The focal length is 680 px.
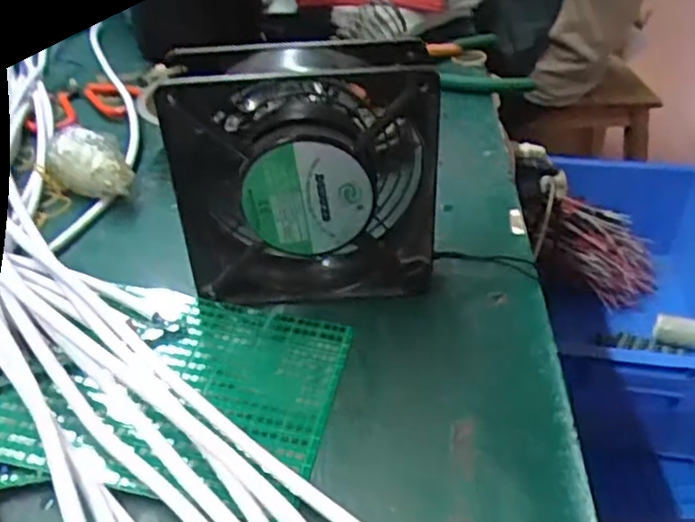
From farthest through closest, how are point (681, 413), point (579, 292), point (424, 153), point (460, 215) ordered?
point (579, 292) → point (681, 413) → point (460, 215) → point (424, 153)

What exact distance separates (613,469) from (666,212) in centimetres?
50.9

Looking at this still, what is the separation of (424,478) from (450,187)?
0.22 metres

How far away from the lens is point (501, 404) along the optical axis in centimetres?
28.6

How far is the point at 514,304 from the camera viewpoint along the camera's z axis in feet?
1.12

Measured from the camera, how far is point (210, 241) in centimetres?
33.7

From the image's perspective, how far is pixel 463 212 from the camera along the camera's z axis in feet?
1.39

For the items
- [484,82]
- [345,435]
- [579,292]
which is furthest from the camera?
[579,292]

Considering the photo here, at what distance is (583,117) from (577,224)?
395 mm

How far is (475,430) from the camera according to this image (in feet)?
0.90

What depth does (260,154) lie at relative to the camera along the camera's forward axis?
0.983 feet

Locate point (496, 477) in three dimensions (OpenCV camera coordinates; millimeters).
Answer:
(56, 82, 257)

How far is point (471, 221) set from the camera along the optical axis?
0.41m

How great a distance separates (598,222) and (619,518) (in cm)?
50.1

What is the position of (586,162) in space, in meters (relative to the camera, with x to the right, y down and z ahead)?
(0.410, -0.168, 1.171)

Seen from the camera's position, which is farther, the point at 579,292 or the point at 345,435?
the point at 579,292

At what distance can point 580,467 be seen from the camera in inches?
10.20

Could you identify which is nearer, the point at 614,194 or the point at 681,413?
the point at 681,413

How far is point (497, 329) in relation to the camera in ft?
1.06

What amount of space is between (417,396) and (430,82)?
0.13 m

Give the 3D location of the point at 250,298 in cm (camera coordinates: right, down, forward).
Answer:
(-4.9, 1.9, 34.7)

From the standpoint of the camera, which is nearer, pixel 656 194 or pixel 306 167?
pixel 306 167

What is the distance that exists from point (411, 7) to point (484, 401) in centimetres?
49.2
